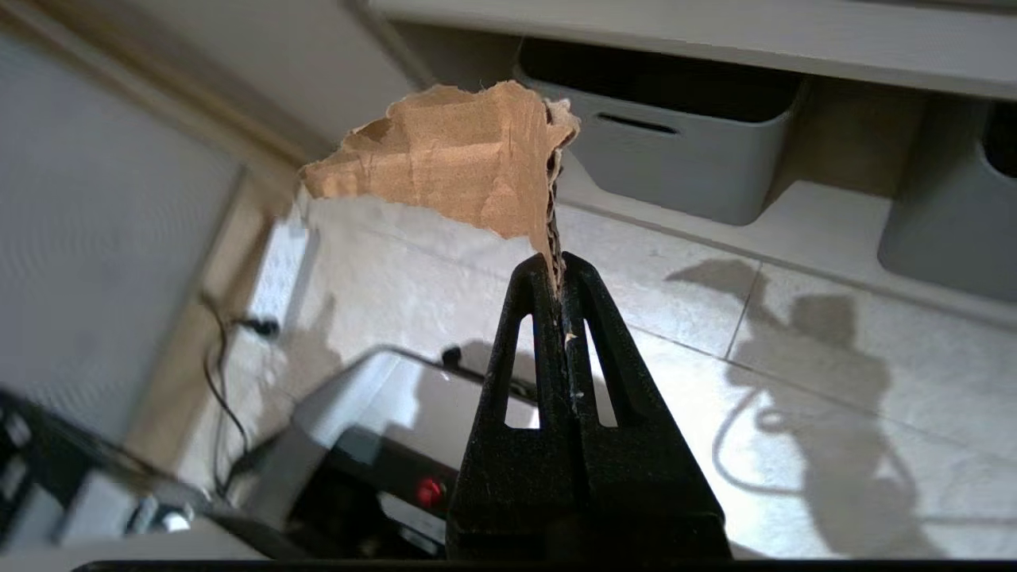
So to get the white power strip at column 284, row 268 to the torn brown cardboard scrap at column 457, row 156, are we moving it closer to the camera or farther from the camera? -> closer
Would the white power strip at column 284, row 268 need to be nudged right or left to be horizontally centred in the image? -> right
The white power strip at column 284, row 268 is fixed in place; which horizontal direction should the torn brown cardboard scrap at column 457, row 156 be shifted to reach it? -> left
